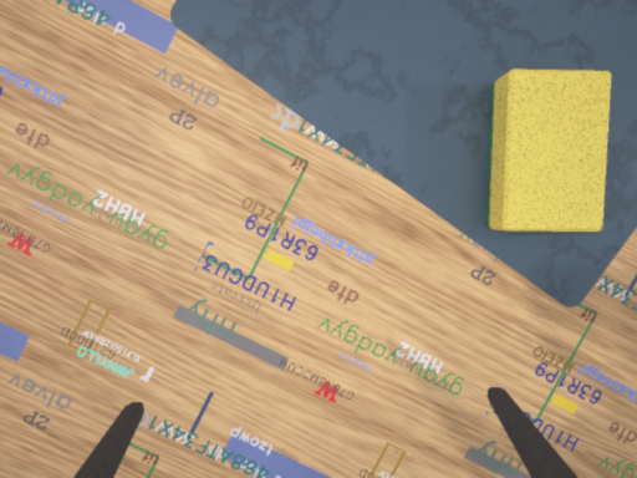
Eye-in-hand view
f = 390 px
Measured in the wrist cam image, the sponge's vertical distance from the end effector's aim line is 0.040 m up.
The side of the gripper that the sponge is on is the right.
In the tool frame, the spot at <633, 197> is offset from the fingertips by 0.254 m to the right, 0.001 m up and 0.208 m forward.
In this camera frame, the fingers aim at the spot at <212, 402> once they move down.
